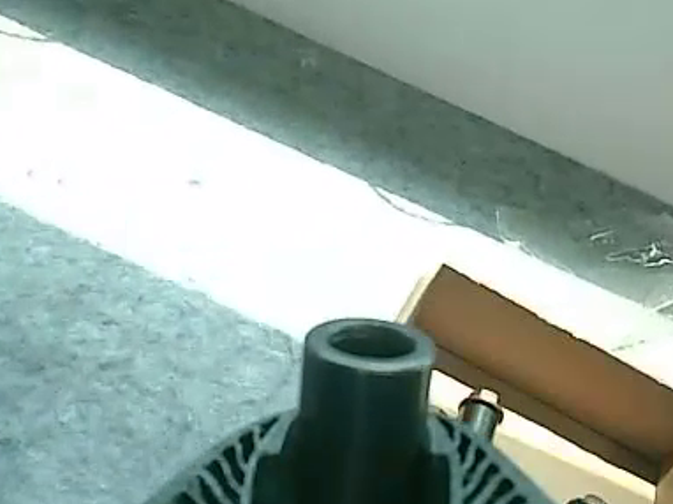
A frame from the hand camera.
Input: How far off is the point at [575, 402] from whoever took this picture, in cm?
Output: 36.4 cm
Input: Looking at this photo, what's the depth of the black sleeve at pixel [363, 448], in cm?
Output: 10.8 cm
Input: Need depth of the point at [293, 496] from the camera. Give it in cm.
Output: 11.4 cm
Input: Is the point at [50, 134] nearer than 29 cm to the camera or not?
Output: nope
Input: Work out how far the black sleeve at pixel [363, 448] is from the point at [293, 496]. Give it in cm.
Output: 1.4 cm
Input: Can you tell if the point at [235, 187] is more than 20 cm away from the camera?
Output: yep
